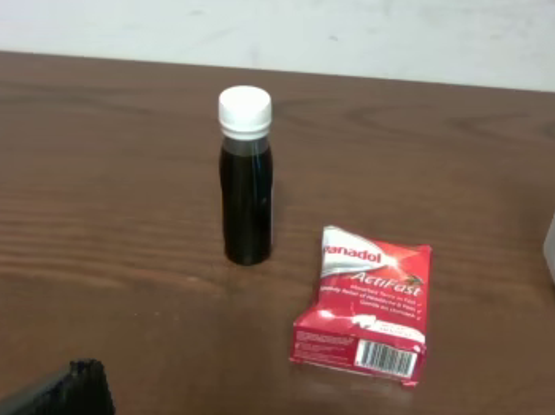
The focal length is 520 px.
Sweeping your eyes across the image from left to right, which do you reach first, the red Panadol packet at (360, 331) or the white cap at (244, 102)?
the white cap
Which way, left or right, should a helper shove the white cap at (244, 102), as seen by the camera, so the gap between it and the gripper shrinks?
right
